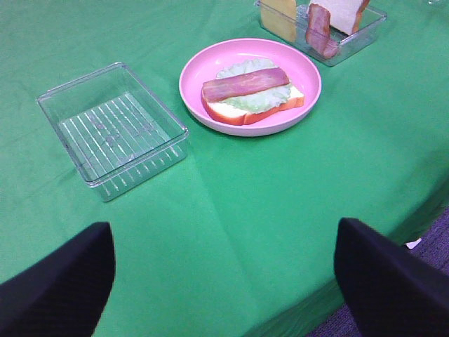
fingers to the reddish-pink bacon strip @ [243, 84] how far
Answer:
41.4 cm
